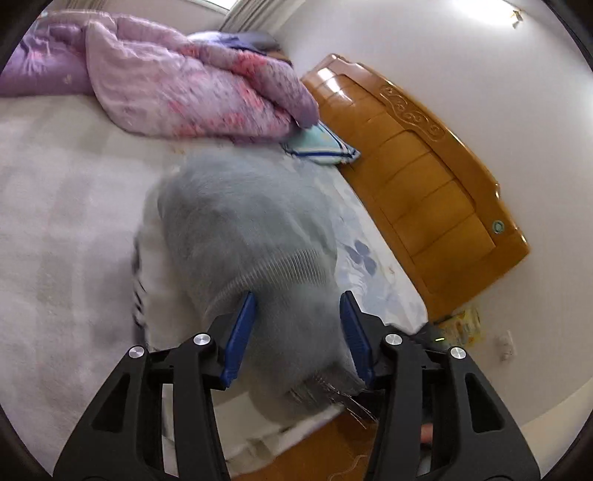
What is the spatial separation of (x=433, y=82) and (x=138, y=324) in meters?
1.435

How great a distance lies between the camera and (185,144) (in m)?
0.566

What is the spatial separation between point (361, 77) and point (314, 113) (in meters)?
0.701

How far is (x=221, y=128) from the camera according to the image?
2.121ft

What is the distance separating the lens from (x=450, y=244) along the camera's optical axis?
32.60 inches

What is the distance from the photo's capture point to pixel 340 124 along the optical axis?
1.256 m

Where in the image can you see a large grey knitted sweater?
[245,237]

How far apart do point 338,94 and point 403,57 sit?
0.522 meters

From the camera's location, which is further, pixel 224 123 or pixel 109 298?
pixel 224 123

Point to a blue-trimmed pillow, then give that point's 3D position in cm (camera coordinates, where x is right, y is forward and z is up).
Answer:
(322, 144), at (14.0, 104.7, 46.4)

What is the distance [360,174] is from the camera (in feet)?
3.793

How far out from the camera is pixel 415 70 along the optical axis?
866 mm

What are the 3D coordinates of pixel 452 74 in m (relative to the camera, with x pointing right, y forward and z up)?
(0.798, 0.706, 0.834)

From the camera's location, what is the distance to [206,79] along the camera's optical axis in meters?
0.578

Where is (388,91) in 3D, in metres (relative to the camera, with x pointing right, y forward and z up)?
(0.545, 1.038, 0.860)

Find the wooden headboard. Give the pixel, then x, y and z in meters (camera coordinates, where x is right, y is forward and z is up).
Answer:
[426,167], at (0.628, 0.916, 0.344)

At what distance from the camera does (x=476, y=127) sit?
2.262 ft

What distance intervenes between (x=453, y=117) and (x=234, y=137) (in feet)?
3.222

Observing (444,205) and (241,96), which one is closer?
(241,96)

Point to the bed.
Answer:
(56, 222)

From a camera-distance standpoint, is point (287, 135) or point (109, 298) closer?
point (109, 298)
